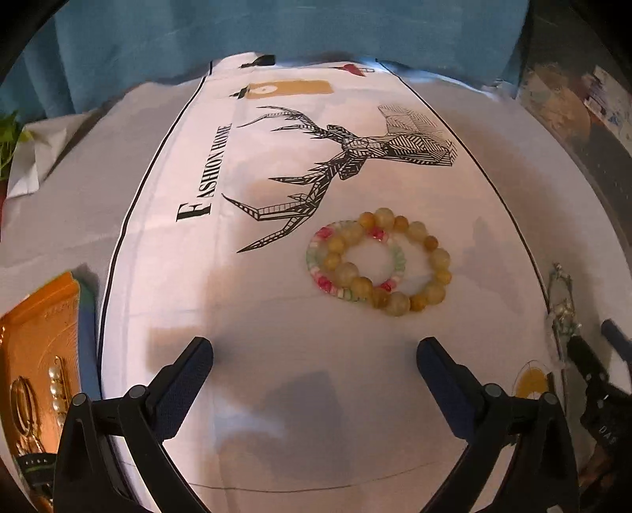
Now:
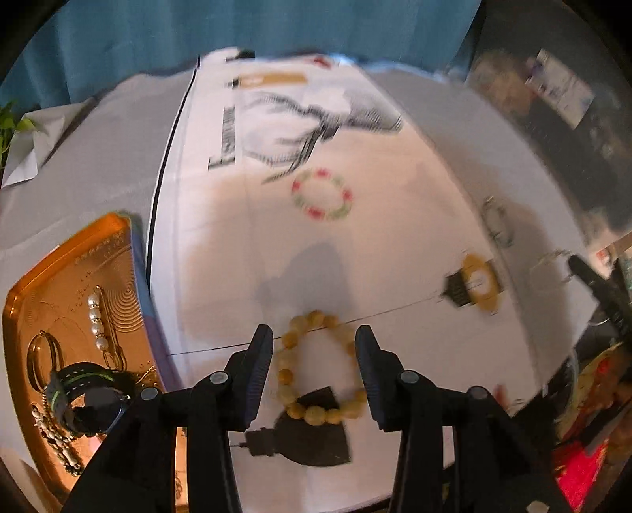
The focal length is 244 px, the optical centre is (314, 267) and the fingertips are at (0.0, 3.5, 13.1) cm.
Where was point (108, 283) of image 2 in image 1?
[66, 356]
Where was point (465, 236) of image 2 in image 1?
[528, 344]
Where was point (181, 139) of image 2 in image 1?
[159, 171]
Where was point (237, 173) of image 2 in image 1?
[209, 231]
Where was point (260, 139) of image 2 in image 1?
[251, 175]
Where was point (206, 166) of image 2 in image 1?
[175, 215]
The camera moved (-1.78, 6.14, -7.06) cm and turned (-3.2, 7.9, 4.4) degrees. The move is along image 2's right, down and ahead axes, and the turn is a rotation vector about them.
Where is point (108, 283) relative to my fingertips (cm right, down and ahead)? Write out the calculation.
Match in image 1: (66, 356)
Lens distortion: too large to triangulate
Depth by eye ≈ 14.6 cm
Right of the camera ≈ -16.8 cm
Down from the camera ≈ 1.2 cm
From the fingertips = (right, down, depth) - fingertips = (-16.8, 1.2, 14.6) - (0.0, 3.5, 13.1) = (-16.8, -2.3, 1.5) cm
If I closed now, would that point be between the fingertips? no
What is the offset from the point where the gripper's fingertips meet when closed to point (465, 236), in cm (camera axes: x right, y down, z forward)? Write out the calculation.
Match in image 1: (528, 344)
Lens distortion: too large to triangulate
Depth by eye ≈ 19.8 cm
Right of the camera ≈ 14.3 cm
Down from the camera ≈ -2.9 cm
From the fingertips = (right, down, depth) - fingertips = (14.3, -2.9, 19.8) - (0.0, 3.5, 13.1) = (14.3, -6.4, 6.7) cm
If I closed now, would that point be between the fingertips? no
